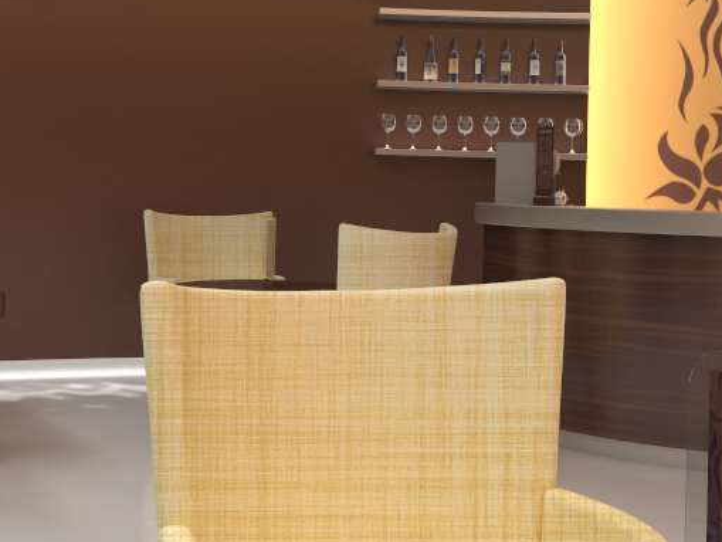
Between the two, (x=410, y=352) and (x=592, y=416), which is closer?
(x=410, y=352)

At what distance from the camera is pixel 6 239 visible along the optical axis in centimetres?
744

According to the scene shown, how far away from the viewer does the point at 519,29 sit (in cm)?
789

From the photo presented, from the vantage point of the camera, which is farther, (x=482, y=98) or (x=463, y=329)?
(x=482, y=98)

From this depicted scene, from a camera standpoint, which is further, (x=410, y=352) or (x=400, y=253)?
(x=400, y=253)

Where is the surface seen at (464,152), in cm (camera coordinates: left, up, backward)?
(-64, 73, -772)

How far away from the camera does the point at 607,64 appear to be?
8582 millimetres

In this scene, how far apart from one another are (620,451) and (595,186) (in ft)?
11.2

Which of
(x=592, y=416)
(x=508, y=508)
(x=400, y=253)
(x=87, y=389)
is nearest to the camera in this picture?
(x=508, y=508)

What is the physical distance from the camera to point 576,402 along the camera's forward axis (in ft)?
18.7

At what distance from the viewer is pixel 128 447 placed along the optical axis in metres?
5.63

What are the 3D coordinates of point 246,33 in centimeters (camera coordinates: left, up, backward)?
(72, 148, -778)

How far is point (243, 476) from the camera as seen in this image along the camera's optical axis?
2018 mm

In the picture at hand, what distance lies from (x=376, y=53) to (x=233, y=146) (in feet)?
3.56

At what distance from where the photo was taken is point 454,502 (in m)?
2.15

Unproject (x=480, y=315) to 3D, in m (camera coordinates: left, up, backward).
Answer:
(-0.20, -0.08, -2.16)

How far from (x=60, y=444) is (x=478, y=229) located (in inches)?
129

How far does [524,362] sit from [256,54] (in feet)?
19.5

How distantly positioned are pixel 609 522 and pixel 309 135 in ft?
20.1

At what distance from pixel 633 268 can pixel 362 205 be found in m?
2.79

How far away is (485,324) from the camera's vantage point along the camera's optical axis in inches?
84.7

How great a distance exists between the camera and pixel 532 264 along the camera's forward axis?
592cm

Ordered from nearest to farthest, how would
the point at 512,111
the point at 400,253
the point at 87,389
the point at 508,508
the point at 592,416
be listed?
the point at 508,508 → the point at 400,253 → the point at 592,416 → the point at 87,389 → the point at 512,111
